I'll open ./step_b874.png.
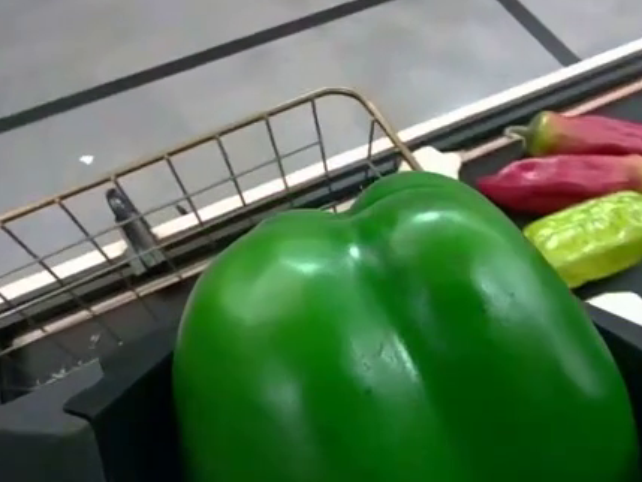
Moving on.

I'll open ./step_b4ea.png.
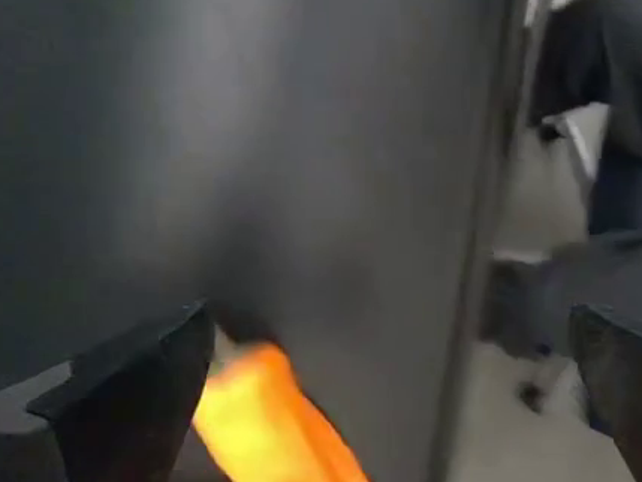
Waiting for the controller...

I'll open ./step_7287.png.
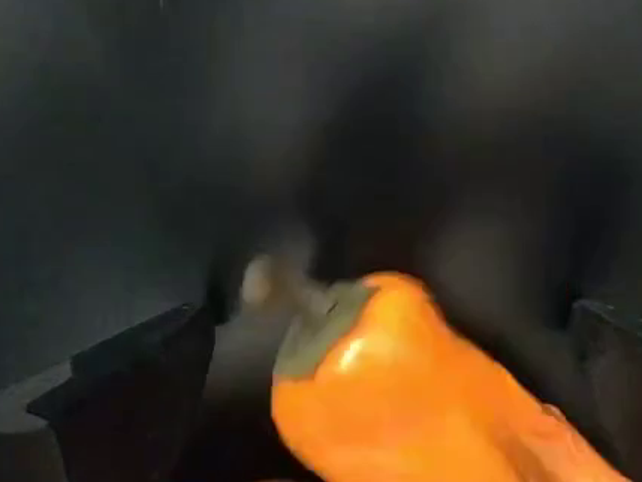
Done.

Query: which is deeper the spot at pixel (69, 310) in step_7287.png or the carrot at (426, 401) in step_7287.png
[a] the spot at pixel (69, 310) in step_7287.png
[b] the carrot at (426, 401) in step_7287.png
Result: [a]
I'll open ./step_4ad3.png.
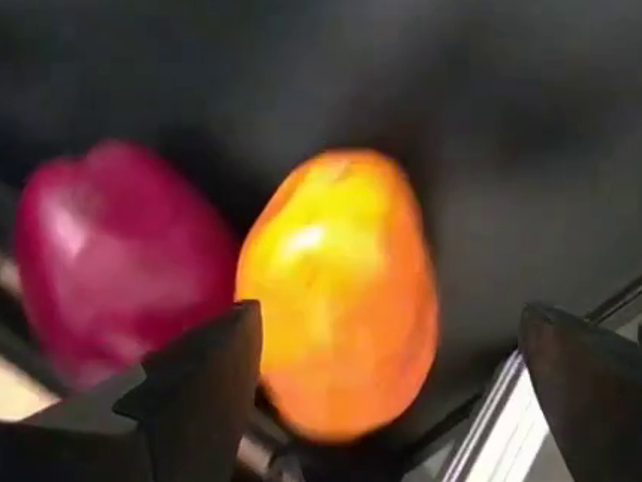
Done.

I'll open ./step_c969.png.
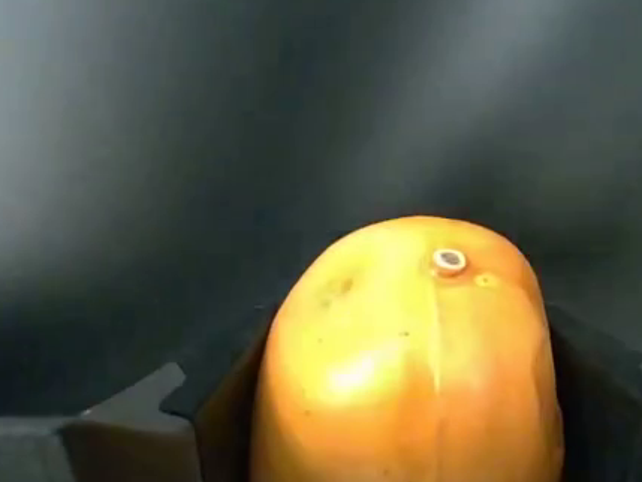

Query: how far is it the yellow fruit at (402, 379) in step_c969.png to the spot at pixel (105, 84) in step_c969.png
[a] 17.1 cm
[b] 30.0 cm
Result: [a]
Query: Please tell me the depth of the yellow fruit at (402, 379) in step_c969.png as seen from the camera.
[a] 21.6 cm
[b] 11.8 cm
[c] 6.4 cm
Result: [c]
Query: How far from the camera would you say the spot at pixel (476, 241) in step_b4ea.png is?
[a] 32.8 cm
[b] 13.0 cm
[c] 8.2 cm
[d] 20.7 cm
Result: [d]
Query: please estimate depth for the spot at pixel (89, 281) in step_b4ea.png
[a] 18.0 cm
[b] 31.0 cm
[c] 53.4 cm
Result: [a]
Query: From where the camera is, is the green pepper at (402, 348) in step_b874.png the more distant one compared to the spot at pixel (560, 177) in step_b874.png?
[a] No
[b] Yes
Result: [a]
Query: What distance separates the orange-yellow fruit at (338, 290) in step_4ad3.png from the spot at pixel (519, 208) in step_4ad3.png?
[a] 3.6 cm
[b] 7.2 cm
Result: [b]
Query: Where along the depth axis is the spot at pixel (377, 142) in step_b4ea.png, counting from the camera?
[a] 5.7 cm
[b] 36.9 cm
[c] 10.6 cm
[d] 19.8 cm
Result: [d]
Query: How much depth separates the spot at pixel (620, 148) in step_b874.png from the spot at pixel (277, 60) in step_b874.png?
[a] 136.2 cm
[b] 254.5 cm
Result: [a]
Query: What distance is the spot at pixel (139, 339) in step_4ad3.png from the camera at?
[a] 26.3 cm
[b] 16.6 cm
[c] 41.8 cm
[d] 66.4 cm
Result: [b]
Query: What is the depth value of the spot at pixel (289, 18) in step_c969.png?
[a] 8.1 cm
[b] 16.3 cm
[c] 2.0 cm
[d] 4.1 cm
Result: [b]
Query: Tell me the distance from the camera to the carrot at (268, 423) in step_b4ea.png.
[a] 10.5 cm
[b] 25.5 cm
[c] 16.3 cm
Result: [c]
